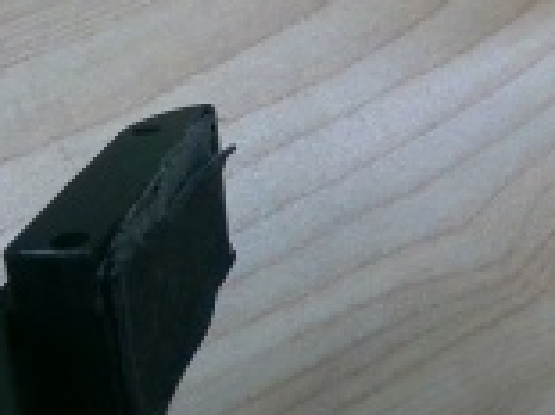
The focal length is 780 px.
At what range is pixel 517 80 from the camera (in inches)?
5.69

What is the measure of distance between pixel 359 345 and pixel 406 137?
4.0 cm

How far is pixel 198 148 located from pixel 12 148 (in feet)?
0.187

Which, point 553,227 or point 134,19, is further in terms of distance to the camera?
point 134,19

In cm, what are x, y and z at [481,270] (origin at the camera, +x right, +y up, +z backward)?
(3.5, -1.1, -12.9)

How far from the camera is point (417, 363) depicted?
0.404 feet

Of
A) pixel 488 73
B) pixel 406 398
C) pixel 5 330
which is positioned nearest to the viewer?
pixel 5 330

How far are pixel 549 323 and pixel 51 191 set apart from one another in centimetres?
8.7

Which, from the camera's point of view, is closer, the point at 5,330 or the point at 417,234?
the point at 5,330

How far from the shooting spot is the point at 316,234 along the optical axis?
0.133 meters

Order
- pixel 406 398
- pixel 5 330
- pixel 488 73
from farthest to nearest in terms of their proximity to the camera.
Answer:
1. pixel 488 73
2. pixel 406 398
3. pixel 5 330

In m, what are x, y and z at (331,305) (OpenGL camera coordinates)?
(0.009, -0.016, -0.128)

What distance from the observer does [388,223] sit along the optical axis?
0.133 m

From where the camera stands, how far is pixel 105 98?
0.481 ft

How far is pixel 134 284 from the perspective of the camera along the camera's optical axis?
7.9 cm

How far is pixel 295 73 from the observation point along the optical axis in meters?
0.147

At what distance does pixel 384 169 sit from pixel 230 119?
1.16 inches

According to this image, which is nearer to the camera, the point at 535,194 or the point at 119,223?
the point at 119,223

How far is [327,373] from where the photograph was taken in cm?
12.3

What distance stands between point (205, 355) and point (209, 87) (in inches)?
1.96

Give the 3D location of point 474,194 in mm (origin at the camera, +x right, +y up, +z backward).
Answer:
(35, 2, -135)

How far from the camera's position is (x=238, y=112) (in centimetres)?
14.4

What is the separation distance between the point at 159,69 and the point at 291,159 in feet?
0.102
